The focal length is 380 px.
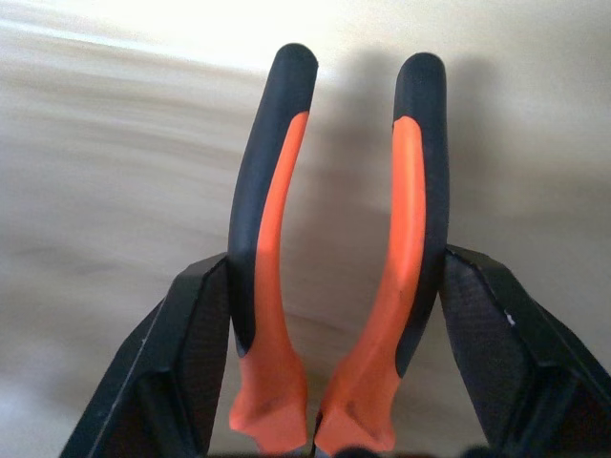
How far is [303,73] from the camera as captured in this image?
3.69 inches

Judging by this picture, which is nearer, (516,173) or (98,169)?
(516,173)

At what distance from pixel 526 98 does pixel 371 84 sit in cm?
5.4

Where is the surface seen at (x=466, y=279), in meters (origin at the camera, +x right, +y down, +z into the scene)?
(0.035, 0.011, 0.080)

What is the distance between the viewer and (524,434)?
66 millimetres

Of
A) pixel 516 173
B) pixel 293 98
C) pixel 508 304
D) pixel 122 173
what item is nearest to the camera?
pixel 508 304

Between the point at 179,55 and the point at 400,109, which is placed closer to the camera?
the point at 400,109

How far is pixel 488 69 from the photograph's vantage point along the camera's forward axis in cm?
13.5

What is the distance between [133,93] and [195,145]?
0.039m

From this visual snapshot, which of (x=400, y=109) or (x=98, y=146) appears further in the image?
(x=98, y=146)

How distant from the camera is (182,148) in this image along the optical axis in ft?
0.486

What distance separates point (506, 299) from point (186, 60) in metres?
0.148

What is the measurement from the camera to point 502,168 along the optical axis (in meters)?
0.125

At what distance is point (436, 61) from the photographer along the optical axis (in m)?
0.095

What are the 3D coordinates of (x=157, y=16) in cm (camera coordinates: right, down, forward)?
(-6.2, -9.2, 16.2)

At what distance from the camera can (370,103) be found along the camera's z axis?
13.8cm

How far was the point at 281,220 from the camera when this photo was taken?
88 millimetres

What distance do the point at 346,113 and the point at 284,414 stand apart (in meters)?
0.102

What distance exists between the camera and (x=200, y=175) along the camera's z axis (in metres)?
0.144

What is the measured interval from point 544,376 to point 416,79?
70mm

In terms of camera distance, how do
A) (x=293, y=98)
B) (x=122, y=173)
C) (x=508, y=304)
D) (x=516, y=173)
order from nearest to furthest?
(x=508, y=304)
(x=293, y=98)
(x=516, y=173)
(x=122, y=173)

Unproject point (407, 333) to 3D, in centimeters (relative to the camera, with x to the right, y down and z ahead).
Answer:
(2.4, 2.3, 8.4)

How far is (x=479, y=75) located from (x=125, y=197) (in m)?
0.140
